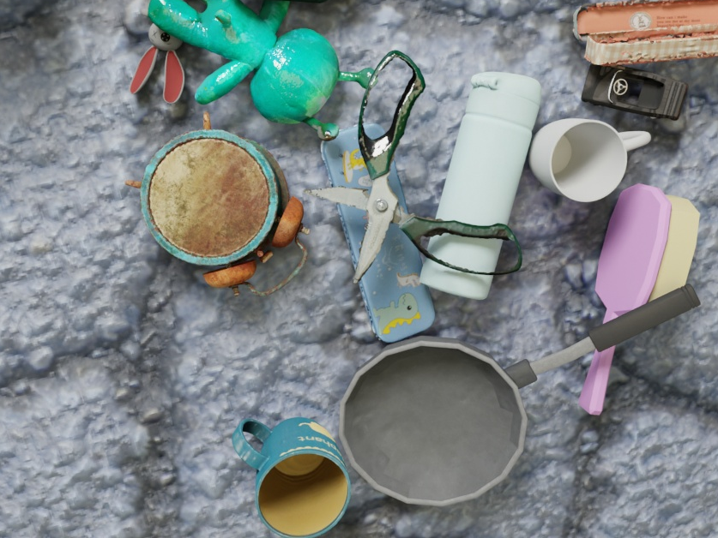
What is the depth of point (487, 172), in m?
0.689
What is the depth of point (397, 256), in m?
0.718
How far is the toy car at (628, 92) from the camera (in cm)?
73.5
